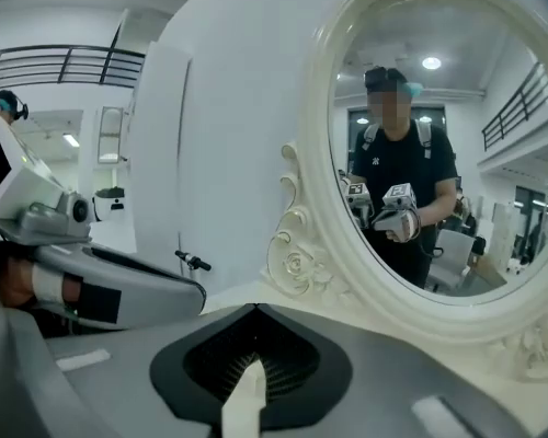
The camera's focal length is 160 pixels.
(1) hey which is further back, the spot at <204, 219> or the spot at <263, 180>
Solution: the spot at <204, 219>
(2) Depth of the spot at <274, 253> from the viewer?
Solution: 361mm
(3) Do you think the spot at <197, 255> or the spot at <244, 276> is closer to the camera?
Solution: the spot at <244, 276>
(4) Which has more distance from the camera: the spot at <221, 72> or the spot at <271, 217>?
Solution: the spot at <221, 72>
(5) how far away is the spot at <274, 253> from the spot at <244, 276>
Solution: 206mm
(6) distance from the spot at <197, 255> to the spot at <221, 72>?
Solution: 800mm
